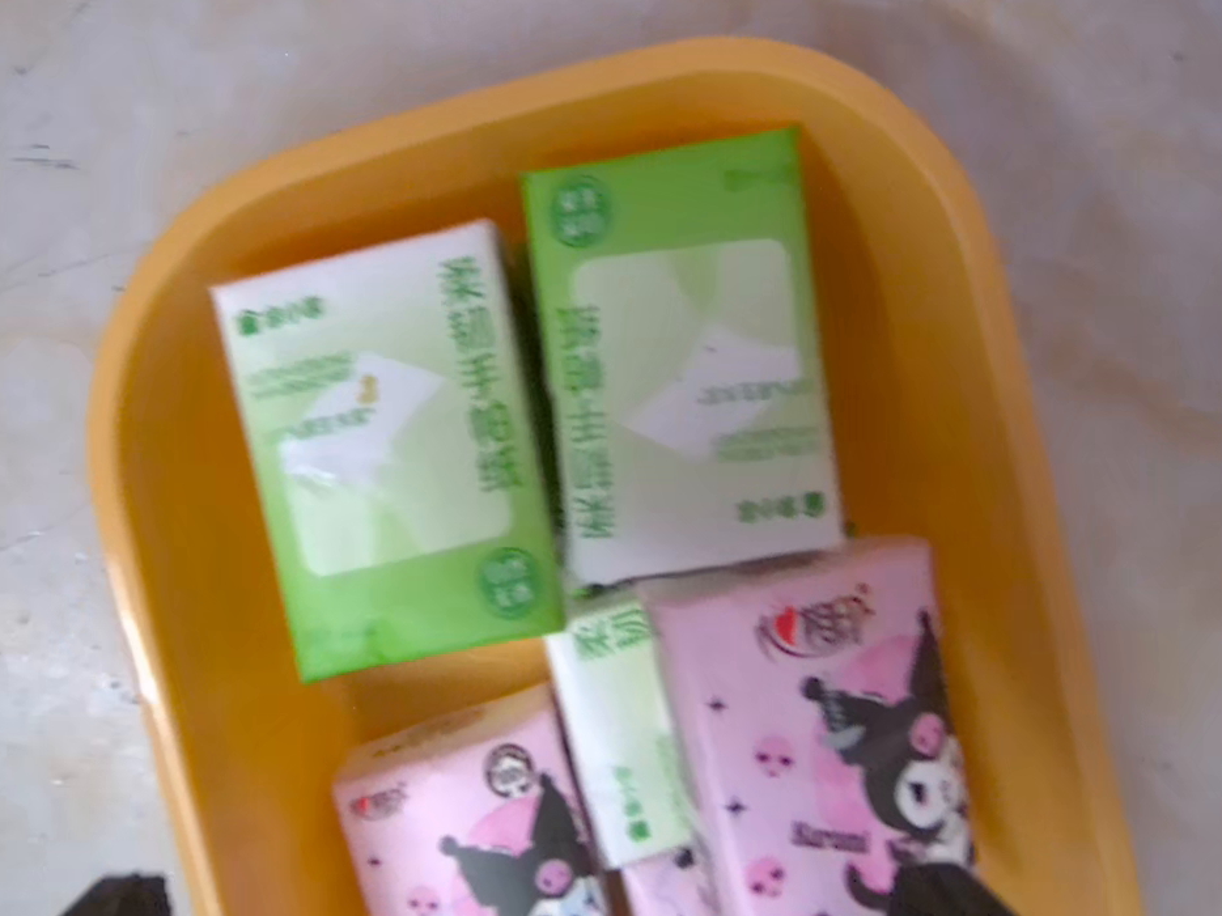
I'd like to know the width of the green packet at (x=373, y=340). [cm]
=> 5.2
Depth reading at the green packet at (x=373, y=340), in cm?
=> 16.0
